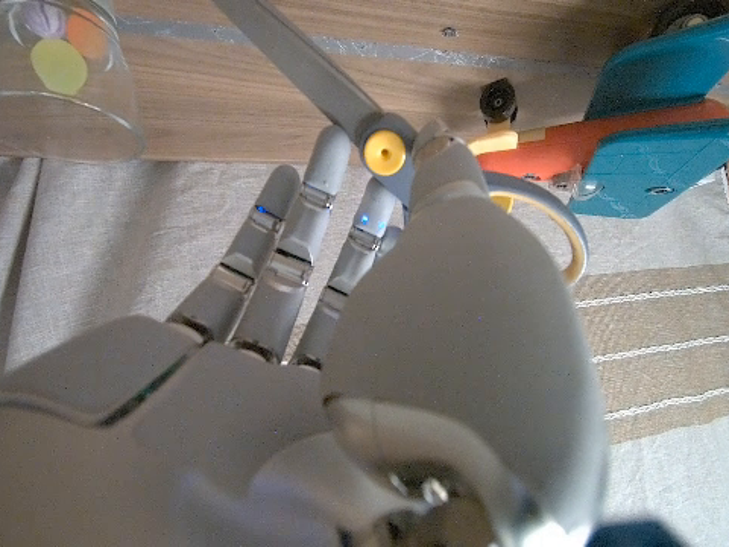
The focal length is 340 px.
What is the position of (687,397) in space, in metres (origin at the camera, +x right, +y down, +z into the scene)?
(0.702, 0.251, 0.744)

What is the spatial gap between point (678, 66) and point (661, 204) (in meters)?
0.161

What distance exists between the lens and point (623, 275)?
75.0 cm

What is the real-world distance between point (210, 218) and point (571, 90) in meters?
0.532

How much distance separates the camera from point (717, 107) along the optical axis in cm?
33.4

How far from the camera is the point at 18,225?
1.470 feet

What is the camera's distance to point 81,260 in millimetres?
474

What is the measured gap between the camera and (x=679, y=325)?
771 mm

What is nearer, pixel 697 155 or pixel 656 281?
pixel 697 155

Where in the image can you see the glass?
(56, 79)

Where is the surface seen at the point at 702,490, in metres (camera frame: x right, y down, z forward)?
(0.713, 0.424, 0.717)

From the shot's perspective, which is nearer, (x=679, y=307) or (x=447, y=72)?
(x=447, y=72)

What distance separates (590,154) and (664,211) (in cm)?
63.9

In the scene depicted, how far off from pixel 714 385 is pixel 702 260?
26.6cm

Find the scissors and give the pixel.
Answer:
[319, 79]

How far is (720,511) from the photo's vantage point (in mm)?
722

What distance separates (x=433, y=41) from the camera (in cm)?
34.5

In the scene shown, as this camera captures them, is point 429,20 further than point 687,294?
No

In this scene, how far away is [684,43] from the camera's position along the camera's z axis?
0.277 m
